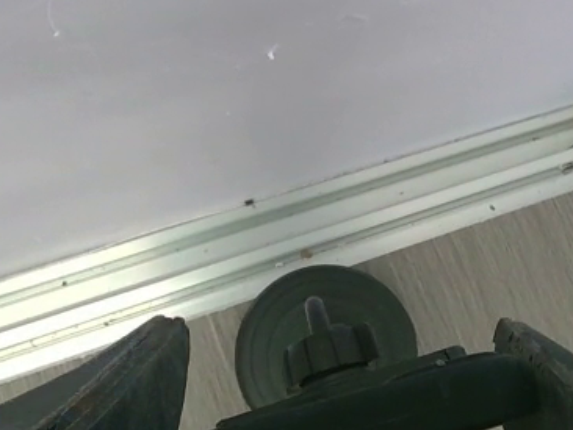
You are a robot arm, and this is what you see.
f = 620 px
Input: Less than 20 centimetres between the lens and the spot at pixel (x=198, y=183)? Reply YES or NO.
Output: NO
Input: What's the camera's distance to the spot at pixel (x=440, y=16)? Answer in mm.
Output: 280 millimetres
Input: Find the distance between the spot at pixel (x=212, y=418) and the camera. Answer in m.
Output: 0.377 metres
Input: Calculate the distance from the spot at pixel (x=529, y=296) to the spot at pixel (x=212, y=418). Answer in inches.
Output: 9.1 inches
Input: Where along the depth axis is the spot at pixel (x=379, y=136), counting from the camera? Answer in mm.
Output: 409 millimetres
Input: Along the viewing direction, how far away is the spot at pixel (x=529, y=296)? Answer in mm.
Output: 413 millimetres
